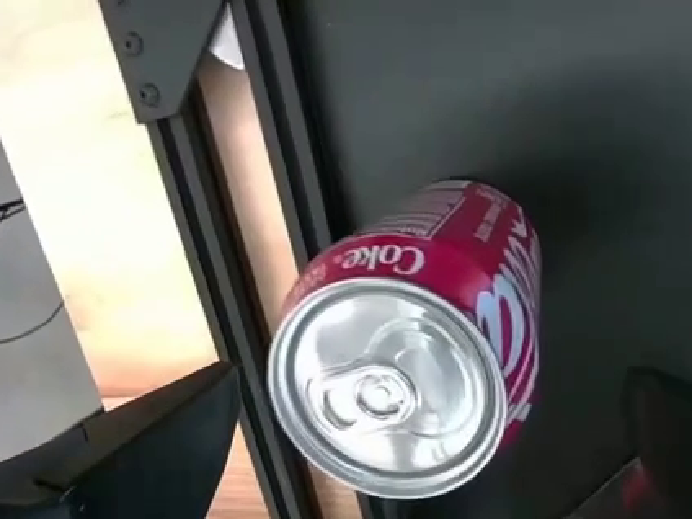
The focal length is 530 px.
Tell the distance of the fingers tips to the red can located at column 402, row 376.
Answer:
0.3 in.
